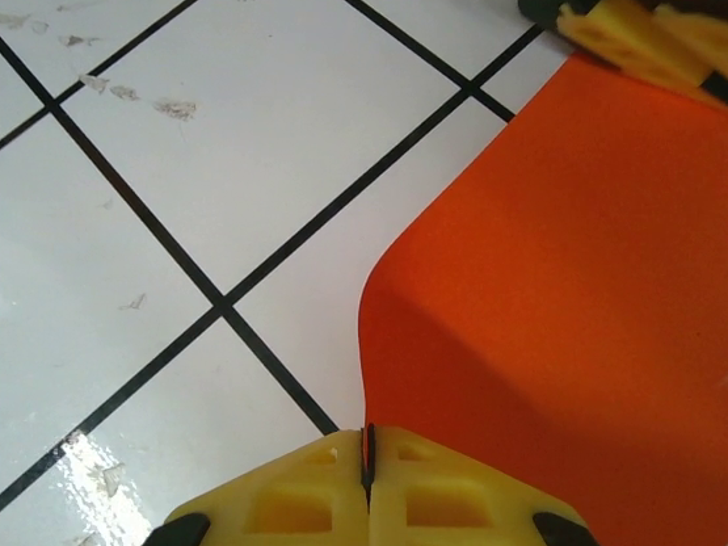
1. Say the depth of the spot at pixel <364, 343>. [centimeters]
Approx. 14 cm
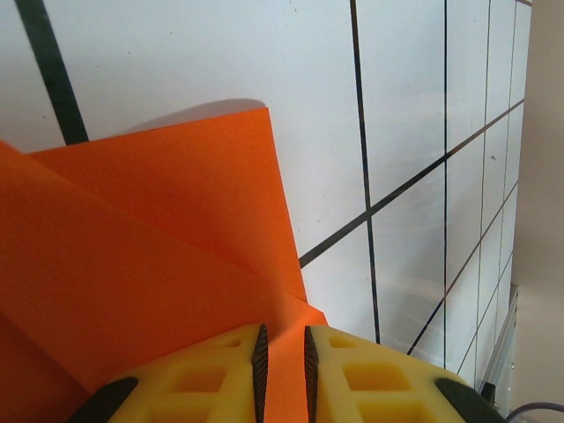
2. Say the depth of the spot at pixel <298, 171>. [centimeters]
Approx. 11 cm
